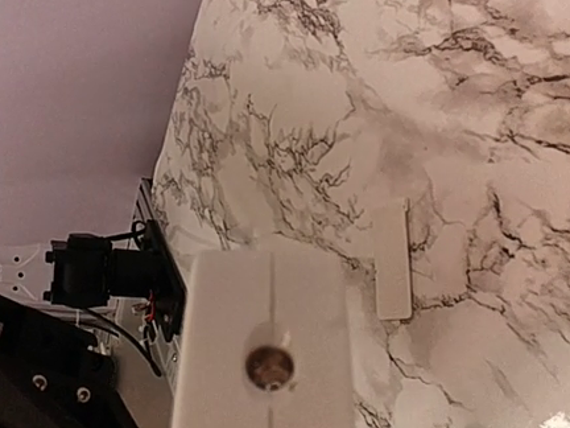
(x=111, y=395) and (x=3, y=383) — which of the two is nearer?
(x=3, y=383)

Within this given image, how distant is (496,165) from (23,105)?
2.127 feet

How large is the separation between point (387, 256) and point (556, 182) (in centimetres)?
10.1

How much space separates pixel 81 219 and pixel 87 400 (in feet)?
2.135

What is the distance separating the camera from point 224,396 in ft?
0.146

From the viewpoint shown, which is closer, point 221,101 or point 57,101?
point 221,101

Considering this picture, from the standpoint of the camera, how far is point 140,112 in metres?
0.677

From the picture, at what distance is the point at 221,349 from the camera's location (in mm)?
48

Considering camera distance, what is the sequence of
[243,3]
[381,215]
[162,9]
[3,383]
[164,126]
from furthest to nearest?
[164,126] > [162,9] > [243,3] > [381,215] > [3,383]

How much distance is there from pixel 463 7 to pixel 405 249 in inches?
4.97

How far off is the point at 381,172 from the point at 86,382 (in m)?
0.183

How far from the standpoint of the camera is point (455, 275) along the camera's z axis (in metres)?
0.199

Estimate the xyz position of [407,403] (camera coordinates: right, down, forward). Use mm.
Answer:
(63, 96, 213)

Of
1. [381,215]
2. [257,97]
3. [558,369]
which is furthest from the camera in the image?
[257,97]

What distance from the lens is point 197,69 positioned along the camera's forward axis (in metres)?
0.547

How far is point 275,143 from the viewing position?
0.356m

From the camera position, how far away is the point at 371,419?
232 millimetres

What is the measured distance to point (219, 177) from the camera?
17.61 inches

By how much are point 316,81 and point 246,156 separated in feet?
0.366

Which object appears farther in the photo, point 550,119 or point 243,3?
point 243,3

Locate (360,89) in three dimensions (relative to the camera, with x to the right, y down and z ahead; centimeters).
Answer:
(4.7, -7.6, 27.1)

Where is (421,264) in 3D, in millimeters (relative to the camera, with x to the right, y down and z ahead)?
(68, 25, 218)

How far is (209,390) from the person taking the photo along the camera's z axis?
0.045 m
